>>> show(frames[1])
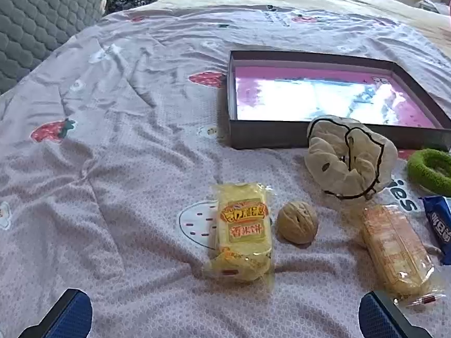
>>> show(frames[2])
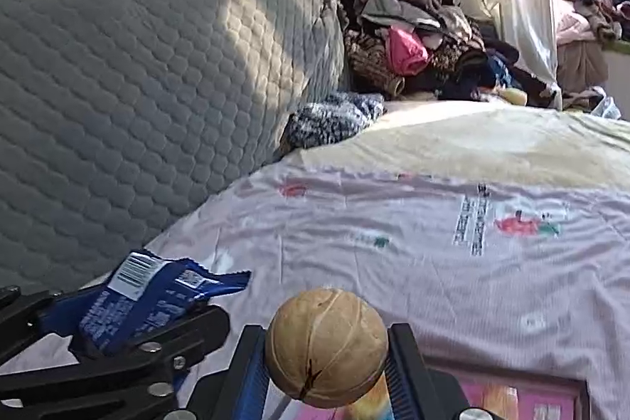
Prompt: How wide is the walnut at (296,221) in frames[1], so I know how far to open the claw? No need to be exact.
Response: 0.03 m.

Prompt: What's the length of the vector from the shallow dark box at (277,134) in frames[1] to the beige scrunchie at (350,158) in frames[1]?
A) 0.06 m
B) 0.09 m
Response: B

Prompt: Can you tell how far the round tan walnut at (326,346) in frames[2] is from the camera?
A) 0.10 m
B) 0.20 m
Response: A

